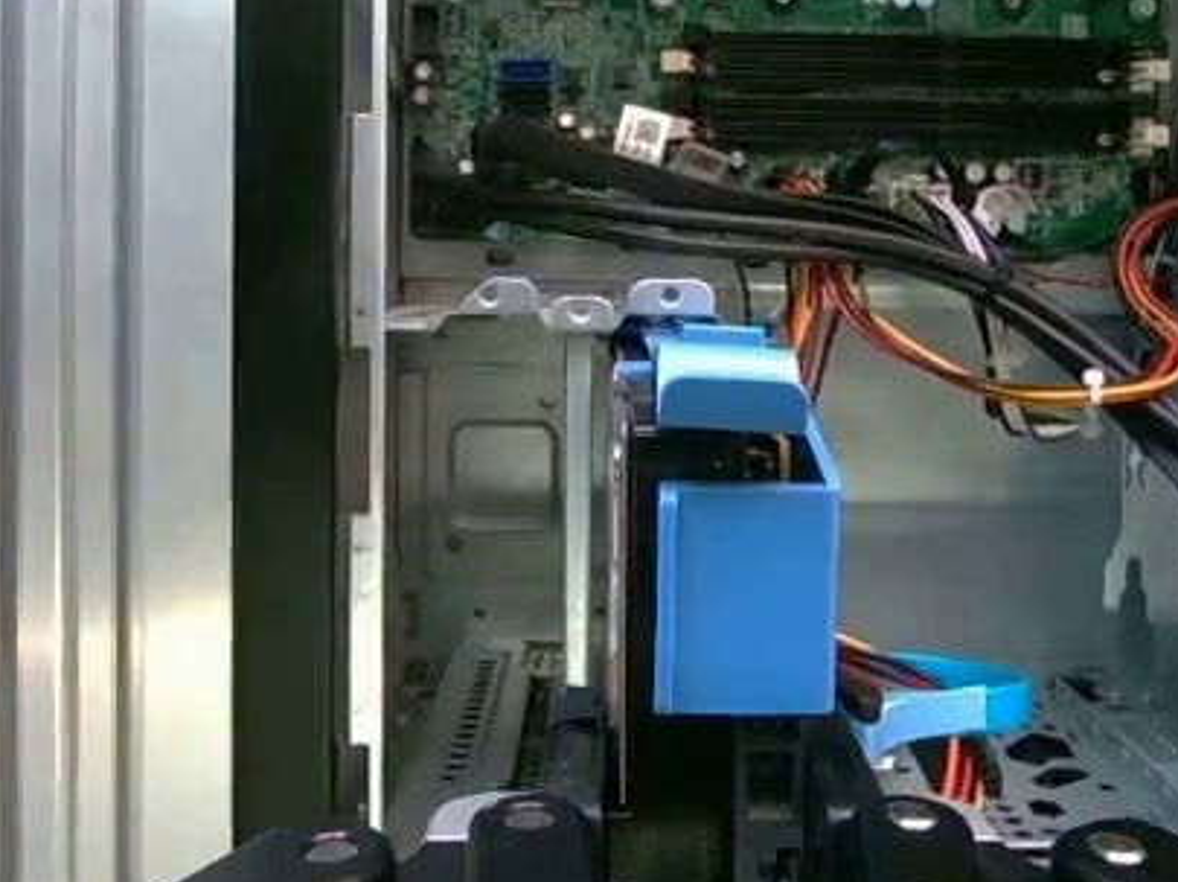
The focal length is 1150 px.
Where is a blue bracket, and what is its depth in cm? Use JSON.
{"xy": [743, 545], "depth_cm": 12.2}
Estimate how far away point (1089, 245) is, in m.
0.371
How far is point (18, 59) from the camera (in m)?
0.382
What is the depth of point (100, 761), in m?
0.385
